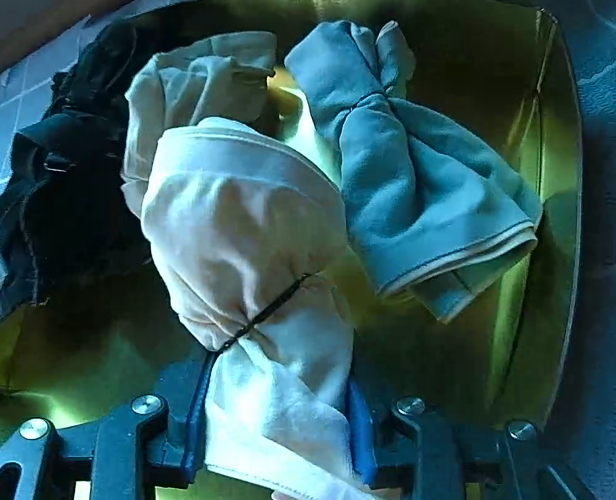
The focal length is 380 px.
[request] If you measured from the camera, would the point at (119, 113) or the point at (212, 190) be closer?
(1) the point at (119, 113)
(2) the point at (212, 190)
[reply] 2
[request] Q: distance between the gold box at pixel (492, 61) and the black garment at pixel (61, 197)?
(1) 0.234 m
(2) 0.479 m
(3) 0.056 m
(4) 0.115 m
[reply] 1
[request] Which is closer to the camera if you compare the gold box at pixel (492, 61) and the point at (188, 219)?
(1) the gold box at pixel (492, 61)
(2) the point at (188, 219)
[reply] 2
[request] how much deeper in the frame is the black garment at pixel (61, 197) than the point at (145, 449)
(1) 0.097 m
(2) 0.137 m
[reply] 1
[request] Camera distance of the point at (466, 74)?
(1) 0.393 m
(2) 0.179 m
[reply] 2
[request] Along the viewing direction, how far away is the point at (175, 256)?
(1) 0.089 m
(2) 0.361 m
(3) 0.179 m
[reply] 1
[request] How far into the scene is the point at (255, 99), counting from the camera?
(1) 0.186 m
(2) 0.118 m
(3) 0.294 m
[reply] 1
[request] Tell me how far it is between the point at (212, 190) and the point at (466, 74).
(1) 0.336 m
(2) 0.166 m
[reply] 2
